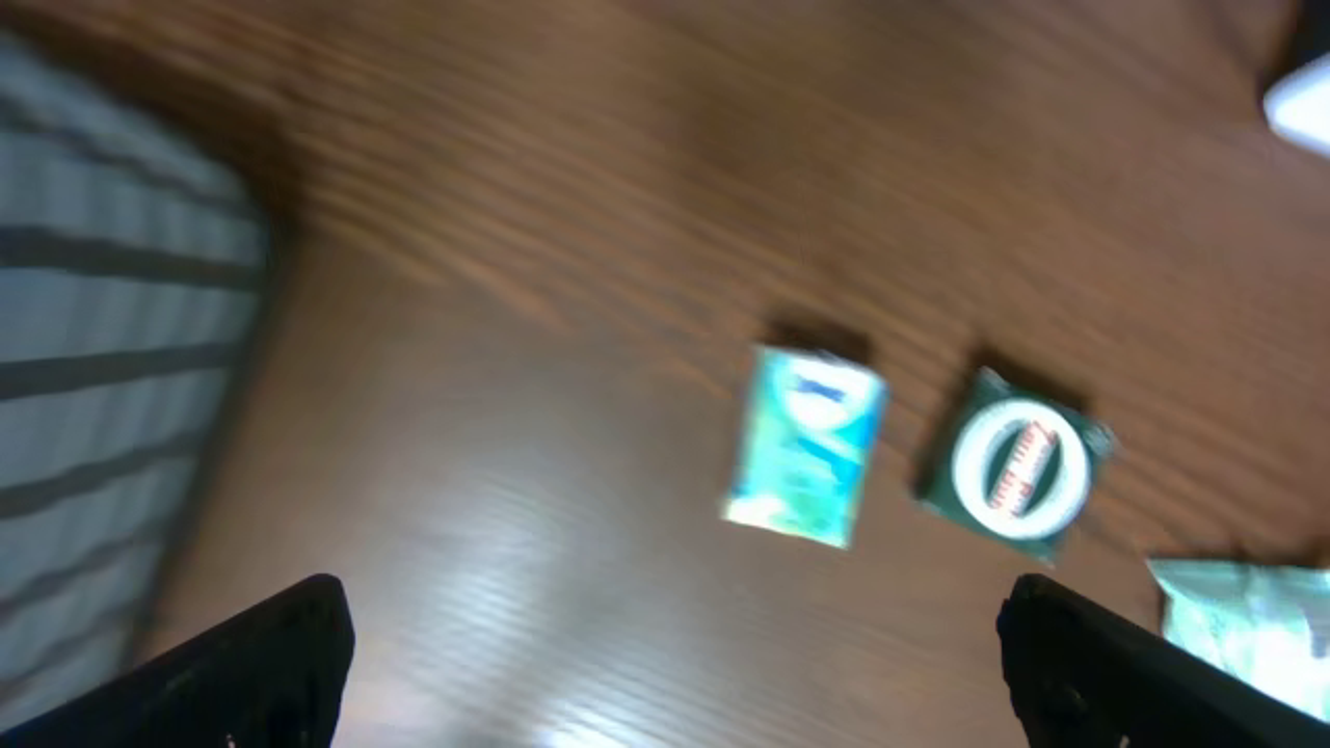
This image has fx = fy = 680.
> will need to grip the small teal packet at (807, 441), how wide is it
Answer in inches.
2.2 inches.
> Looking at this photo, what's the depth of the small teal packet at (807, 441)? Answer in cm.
27.7 centimetres.
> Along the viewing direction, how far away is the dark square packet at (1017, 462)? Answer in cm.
28.4 centimetres.
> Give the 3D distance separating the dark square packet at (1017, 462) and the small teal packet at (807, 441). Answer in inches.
3.6 inches.
